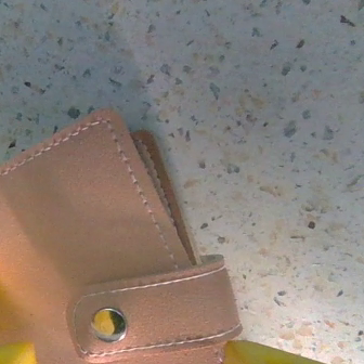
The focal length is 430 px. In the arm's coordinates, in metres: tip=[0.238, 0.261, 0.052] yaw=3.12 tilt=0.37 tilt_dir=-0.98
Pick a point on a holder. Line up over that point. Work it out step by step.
Holder: at (89, 234)
Going straight down, the gripper lands at: (143, 329)
Error right in the image: about -0.015 m
Error up in the image: about 0.023 m
Image right, in the arm's axes = (cos(yaw), sin(yaw)) = (cos(3.12), sin(3.12)) = (-1.000, 0.022)
Image up, in the arm's axes = (-sin(yaw), cos(yaw)) = (-0.022, -1.000)
Move = error right * image right + error up * image up = -0.015 * (-1.000, 0.022) + 0.023 * (-0.022, -1.000) = (0.014, -0.023) m
Target = tip + move = (0.238, 0.261) + (0.014, -0.023) = (0.252, 0.238) m
Distance to move = sqrt(0.014^2 + (-0.023)^2) = 0.027 m
Lined up already (within 0.02 m)? 0.027 >= 0.02, so no
